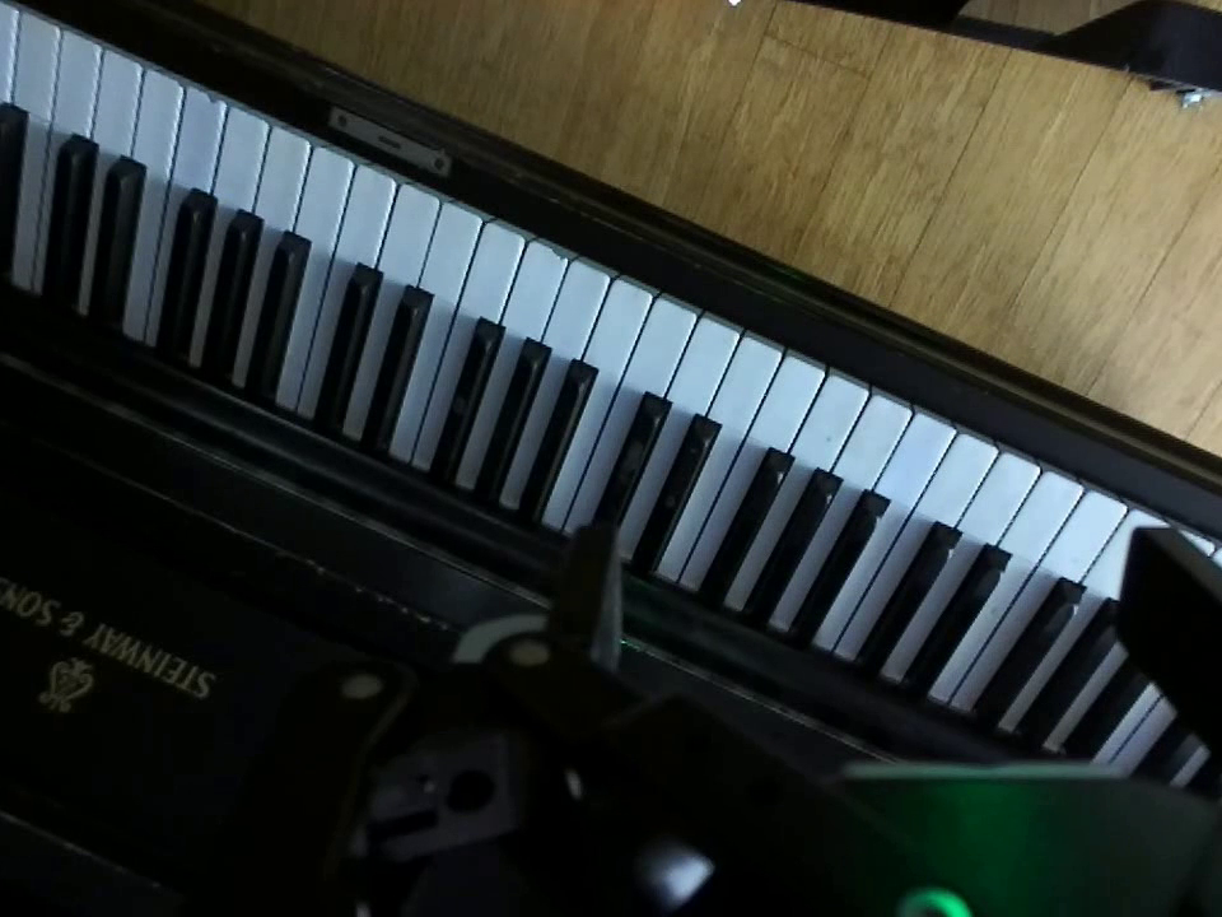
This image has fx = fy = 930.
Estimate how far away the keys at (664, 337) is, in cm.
49.0
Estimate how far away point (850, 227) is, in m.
1.208
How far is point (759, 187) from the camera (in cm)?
121.0
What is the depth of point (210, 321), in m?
0.514
